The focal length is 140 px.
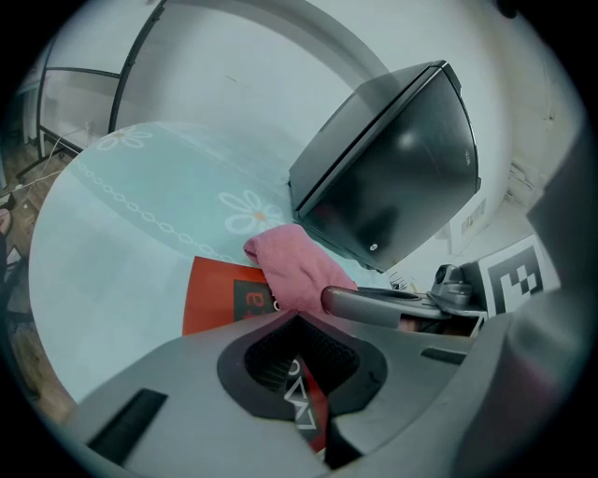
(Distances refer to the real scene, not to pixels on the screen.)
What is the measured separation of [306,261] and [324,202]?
15.6 centimetres

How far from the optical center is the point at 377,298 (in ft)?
0.310

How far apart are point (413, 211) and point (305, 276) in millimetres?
324

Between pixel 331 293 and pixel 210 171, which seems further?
pixel 210 171

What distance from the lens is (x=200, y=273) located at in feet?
0.303

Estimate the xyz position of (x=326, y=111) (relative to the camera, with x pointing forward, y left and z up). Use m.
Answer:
(0.573, -0.142, 0.660)

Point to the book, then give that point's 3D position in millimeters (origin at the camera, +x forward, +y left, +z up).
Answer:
(220, 297), at (91, 58, -43)

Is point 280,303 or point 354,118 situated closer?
point 280,303

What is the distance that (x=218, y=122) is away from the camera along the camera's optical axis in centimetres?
55.6

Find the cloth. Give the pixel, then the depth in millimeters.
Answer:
[297, 265], 133 millimeters

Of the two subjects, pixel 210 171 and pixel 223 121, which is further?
pixel 223 121

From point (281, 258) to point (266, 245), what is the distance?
0.019 metres

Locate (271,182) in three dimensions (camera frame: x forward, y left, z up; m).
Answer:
(0.399, 0.082, 0.169)

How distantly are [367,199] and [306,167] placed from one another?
19.4 centimetres

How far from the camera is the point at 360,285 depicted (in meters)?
0.323

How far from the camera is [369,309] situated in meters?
0.090

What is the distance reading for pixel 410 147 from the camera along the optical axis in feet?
0.613

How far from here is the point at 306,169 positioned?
35.2 centimetres

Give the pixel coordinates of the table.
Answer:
(122, 244)

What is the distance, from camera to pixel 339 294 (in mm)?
111
